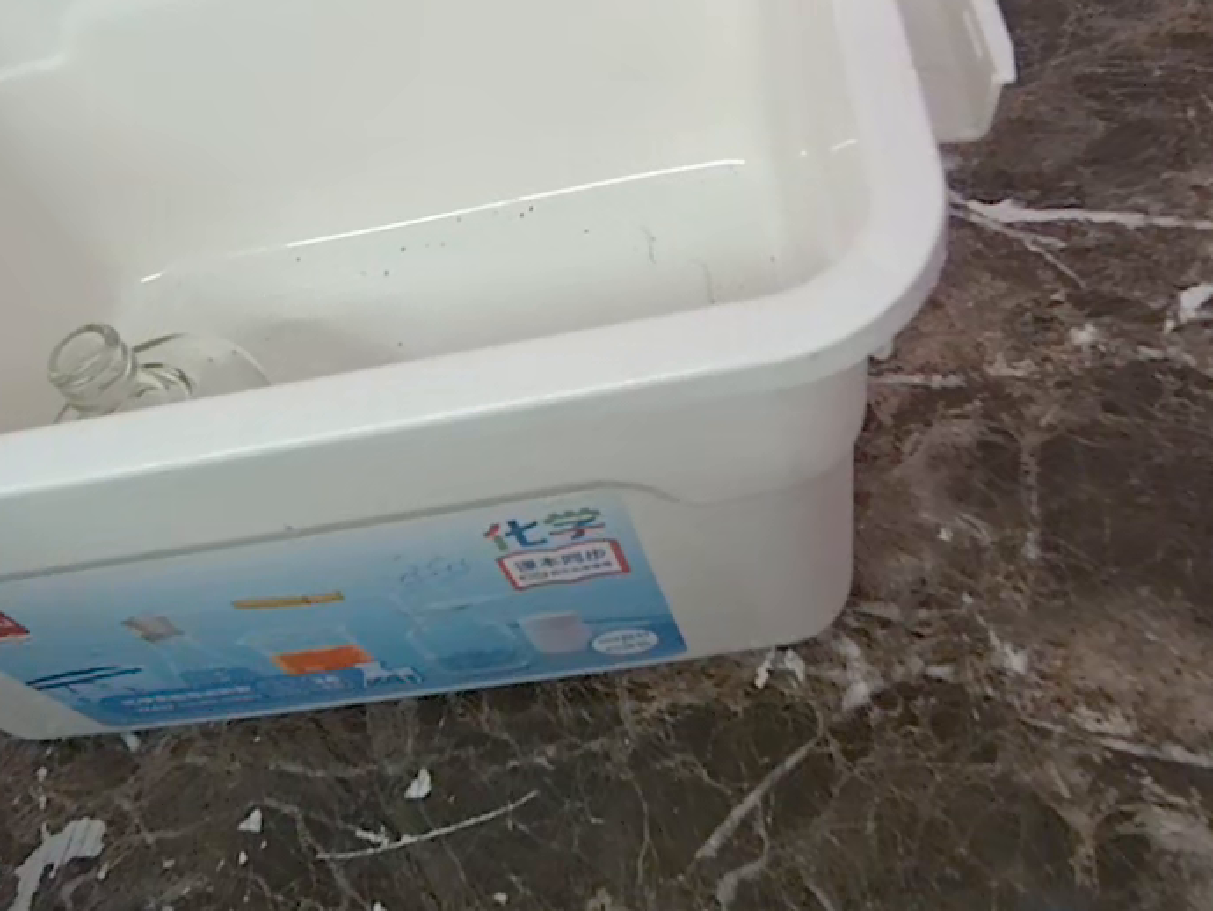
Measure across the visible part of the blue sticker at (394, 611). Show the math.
Real size ≈ 17.8 cm
Opposite edges: (0, 670), (650, 573)
Apparent size = √((650 − 0)² + (670 − 573)²) = 657 px
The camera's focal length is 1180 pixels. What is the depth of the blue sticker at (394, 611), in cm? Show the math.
Distance = focal length × real size ÷ apparent size = 1180 × 17.8 ÷ 657 = 32.0 cm
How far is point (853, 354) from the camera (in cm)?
19.7
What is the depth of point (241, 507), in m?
0.24
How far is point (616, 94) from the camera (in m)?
0.43
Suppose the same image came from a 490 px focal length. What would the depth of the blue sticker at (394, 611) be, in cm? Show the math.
Distance = focal length × real size ÷ apparent size = 490 × 17.8 ÷ 657 = 13.3 cm
